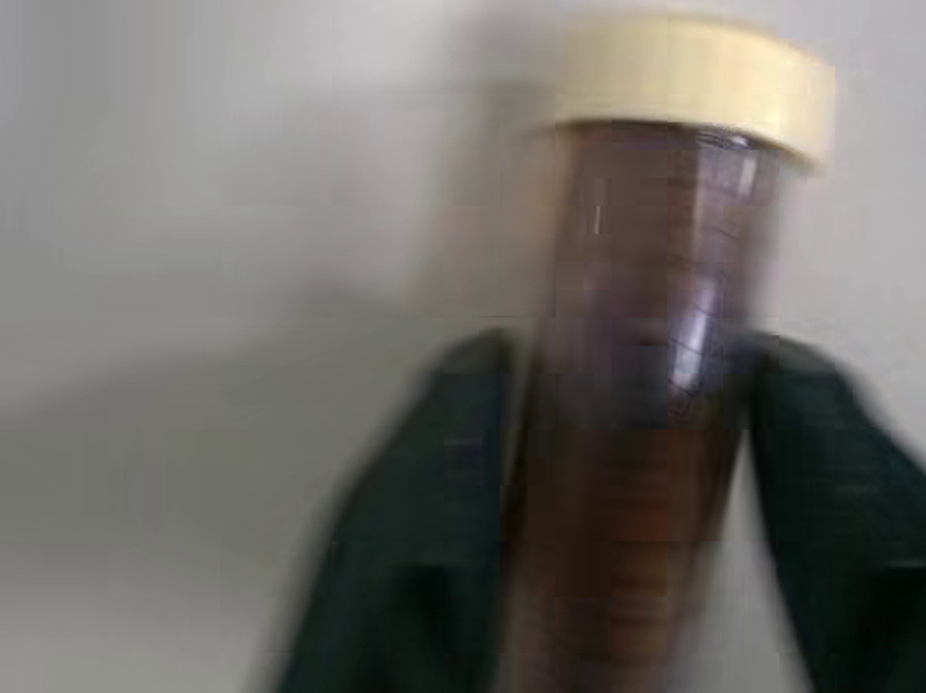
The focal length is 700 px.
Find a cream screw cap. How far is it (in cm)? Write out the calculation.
Pixel: (638, 67)
Edge pixels: (690, 123), (708, 20)
Span in the image = √((708 - 690)² + (123 - 20)²) = 105 px
Physical span ≈ 1.1 cm
Distance from the camera = focal length × physical span / span in the image = 700 × 1.1 / 105 = 7.3 cm
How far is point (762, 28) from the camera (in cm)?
10.7
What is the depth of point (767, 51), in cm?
7.8
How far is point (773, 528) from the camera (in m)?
0.08
